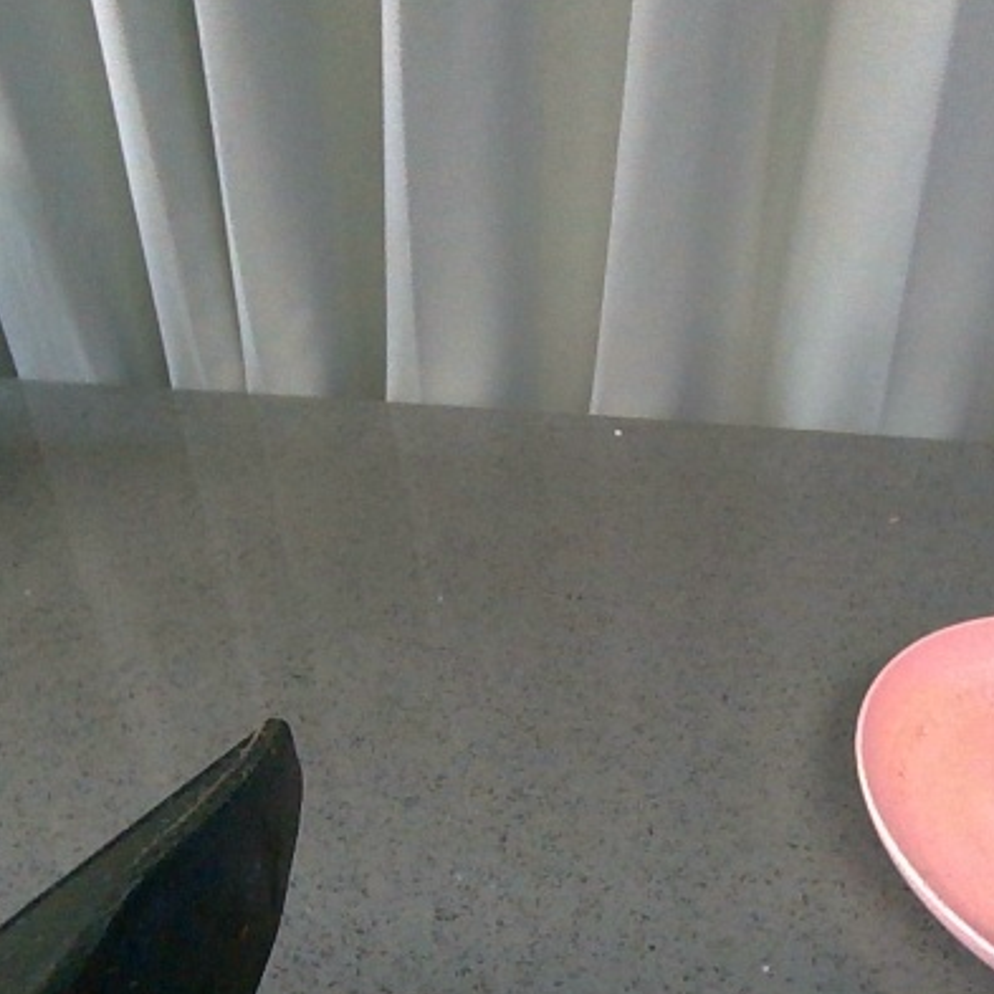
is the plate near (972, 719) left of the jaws nope
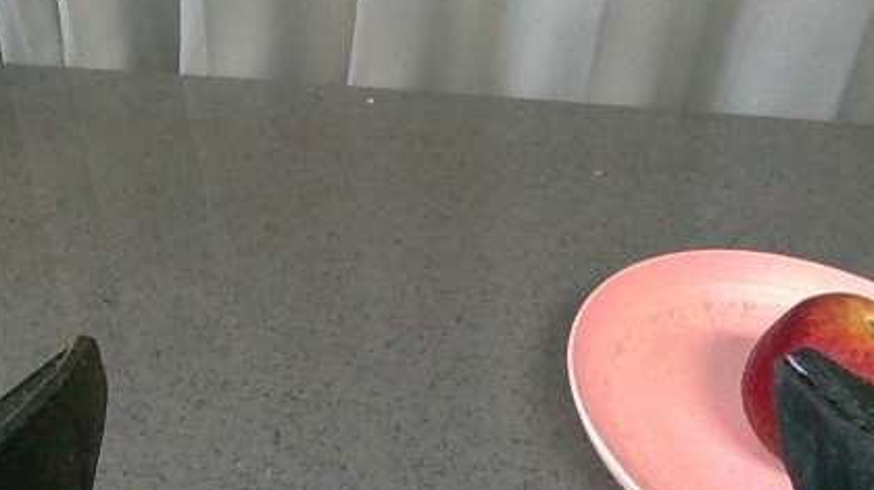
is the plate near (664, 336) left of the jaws nope
